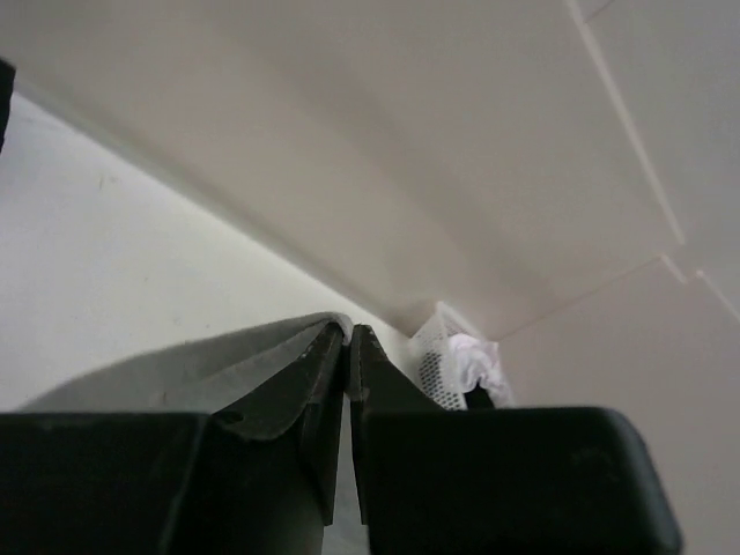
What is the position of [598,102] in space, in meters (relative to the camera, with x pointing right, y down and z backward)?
(0.336, -0.257, -0.633)

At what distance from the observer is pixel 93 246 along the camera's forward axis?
1.618 ft

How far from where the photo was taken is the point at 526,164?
0.700 metres

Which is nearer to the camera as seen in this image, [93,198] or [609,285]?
[93,198]

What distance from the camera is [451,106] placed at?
2.021 ft

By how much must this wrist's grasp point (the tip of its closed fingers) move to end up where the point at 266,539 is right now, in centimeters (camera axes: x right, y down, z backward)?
(-0.7, 1.4, 9.6)

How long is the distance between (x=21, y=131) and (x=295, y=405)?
588mm

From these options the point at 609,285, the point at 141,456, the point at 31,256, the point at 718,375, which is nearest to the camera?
the point at 141,456

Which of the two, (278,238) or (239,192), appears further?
(278,238)

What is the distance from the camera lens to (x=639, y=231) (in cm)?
83.7

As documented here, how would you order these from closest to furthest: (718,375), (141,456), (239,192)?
1. (141,456)
2. (239,192)
3. (718,375)

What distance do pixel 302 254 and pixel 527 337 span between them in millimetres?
562

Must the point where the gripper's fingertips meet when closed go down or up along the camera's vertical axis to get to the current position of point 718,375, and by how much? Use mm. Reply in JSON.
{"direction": "down", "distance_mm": 137}

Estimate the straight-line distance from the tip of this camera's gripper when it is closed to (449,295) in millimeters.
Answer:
805

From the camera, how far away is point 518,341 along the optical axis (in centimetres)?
103.9

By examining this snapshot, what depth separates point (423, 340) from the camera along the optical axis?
942mm

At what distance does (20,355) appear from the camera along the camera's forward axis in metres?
0.384

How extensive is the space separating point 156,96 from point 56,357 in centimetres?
35.2

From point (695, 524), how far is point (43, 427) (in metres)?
0.918

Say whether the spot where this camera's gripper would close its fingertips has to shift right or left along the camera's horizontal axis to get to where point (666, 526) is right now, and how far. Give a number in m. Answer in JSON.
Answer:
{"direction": "right", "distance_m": 0.024}

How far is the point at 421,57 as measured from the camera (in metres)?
0.563

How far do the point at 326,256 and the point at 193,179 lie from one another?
0.260m

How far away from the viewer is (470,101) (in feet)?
2.009

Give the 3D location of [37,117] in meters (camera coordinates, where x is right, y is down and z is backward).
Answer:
(-0.380, -0.196, -0.524)

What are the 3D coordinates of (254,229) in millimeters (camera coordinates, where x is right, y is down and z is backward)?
(-174, -89, -738)

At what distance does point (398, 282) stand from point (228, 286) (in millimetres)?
367

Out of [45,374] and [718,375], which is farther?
[718,375]
